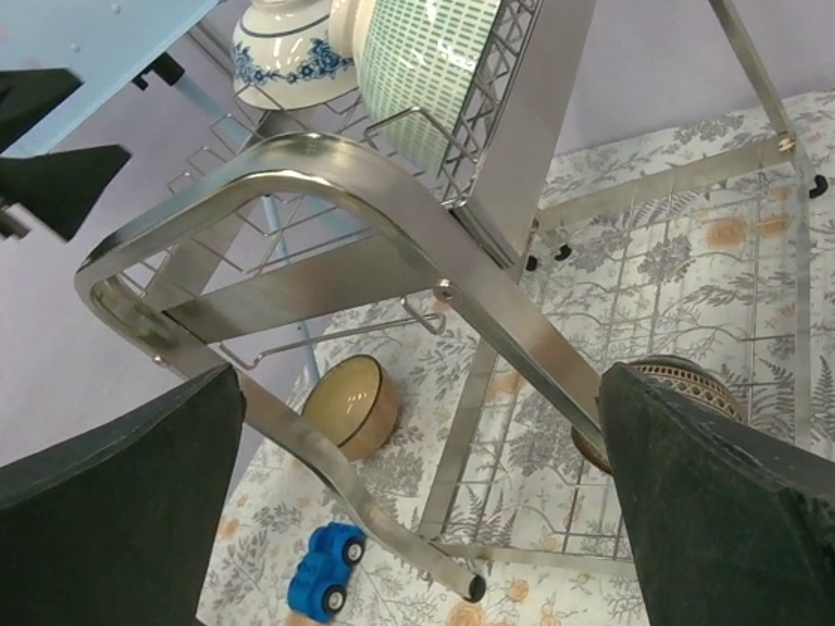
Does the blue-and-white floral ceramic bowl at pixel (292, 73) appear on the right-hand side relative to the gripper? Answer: No
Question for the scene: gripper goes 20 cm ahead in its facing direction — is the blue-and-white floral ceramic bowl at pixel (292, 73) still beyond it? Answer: Yes
